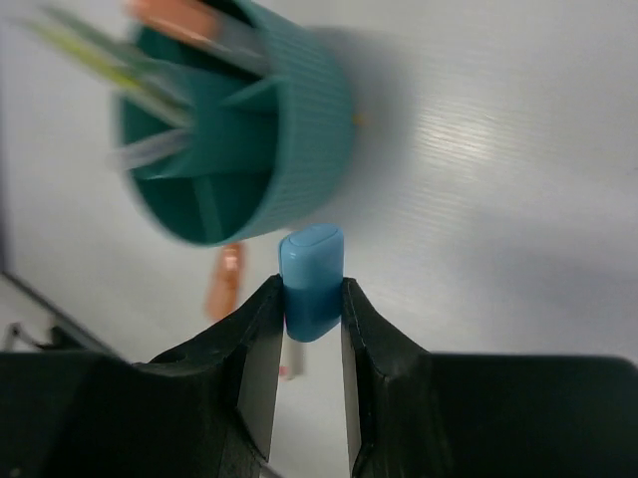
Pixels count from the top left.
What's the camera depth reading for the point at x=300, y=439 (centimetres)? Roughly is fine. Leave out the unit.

35

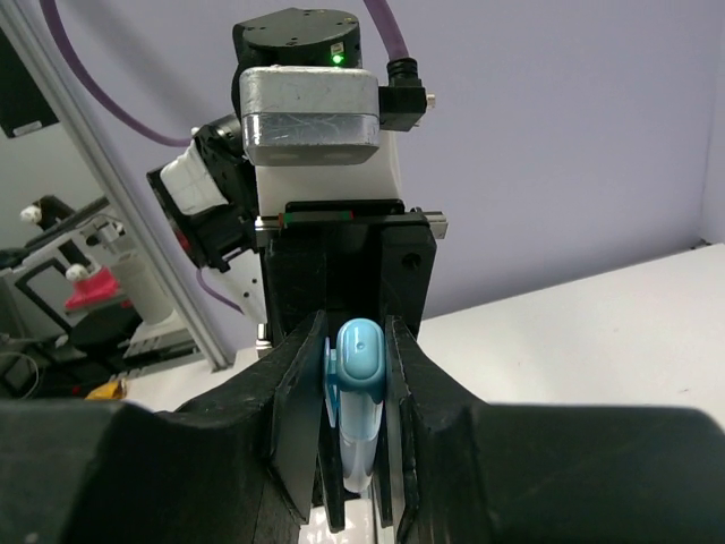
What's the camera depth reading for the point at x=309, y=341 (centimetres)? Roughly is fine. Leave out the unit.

12

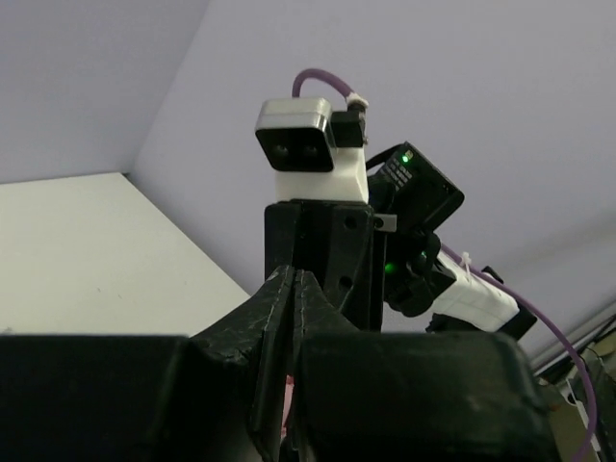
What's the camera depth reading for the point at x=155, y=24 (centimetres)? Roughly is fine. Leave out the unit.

75

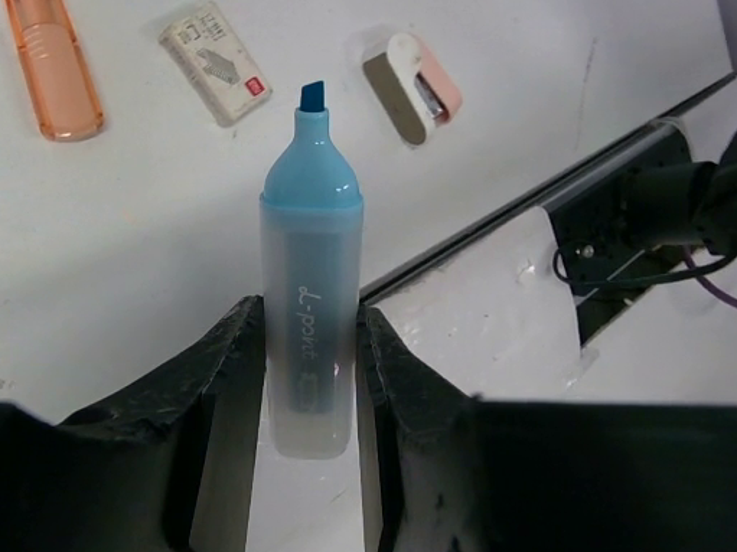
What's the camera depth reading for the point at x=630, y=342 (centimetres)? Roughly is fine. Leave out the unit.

50

